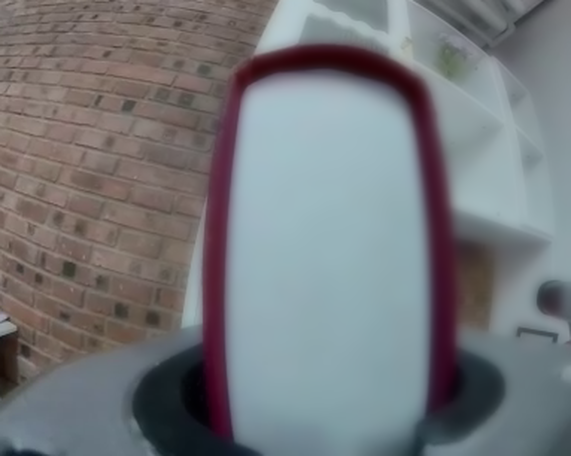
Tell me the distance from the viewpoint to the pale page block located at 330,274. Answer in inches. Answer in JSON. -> {"estimate_in": 2.0}
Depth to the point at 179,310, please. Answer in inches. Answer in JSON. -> {"estimate_in": 21.6}
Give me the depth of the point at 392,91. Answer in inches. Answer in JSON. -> {"estimate_in": 2.2}
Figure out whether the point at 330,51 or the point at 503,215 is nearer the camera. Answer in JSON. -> {"estimate": "point at 330,51"}
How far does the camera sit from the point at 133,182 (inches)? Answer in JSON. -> {"estimate_in": 21.6}
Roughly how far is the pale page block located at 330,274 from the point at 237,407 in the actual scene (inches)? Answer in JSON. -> {"estimate_in": 1.9}
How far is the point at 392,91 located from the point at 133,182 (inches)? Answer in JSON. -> {"estimate_in": 26.1}
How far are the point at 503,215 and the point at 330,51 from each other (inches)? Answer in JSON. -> {"estimate_in": 27.0}
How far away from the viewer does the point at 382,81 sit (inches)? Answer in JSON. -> {"estimate_in": 2.2}
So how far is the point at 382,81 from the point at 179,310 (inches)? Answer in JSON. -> {"estimate_in": 24.8}
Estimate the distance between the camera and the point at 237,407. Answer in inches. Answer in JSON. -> {"estimate_in": 2.3}
